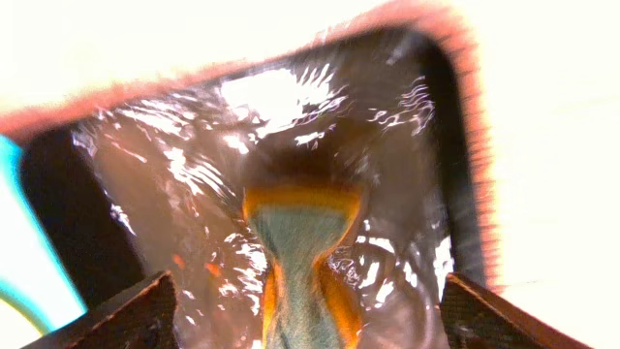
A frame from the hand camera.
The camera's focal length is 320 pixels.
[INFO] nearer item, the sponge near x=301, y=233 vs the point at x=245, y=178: the sponge near x=301, y=233
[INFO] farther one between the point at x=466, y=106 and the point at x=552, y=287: the point at x=552, y=287
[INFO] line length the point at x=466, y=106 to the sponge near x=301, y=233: 103 millimeters
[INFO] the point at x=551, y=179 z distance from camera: 165 millimeters
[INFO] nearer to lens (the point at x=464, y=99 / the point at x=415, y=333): the point at x=464, y=99
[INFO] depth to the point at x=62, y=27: 157 millimeters
